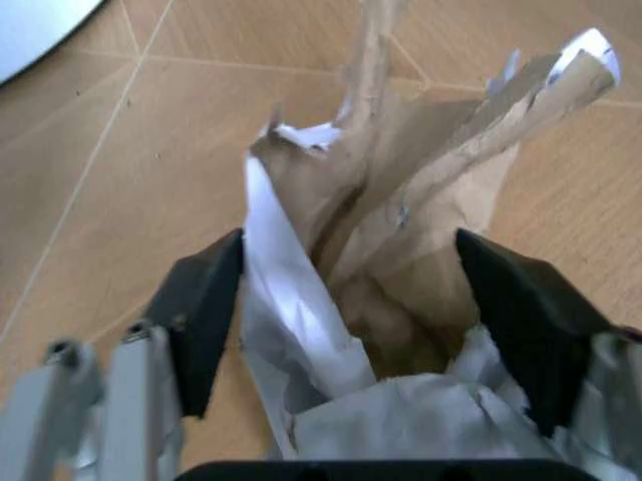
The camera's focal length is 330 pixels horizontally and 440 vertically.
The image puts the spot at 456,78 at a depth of 8 in.
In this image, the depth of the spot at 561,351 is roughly 3 in.
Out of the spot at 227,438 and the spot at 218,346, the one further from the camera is the spot at 227,438.
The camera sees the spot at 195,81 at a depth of 10 in.
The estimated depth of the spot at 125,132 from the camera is 10 in.
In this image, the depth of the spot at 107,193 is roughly 9 in.
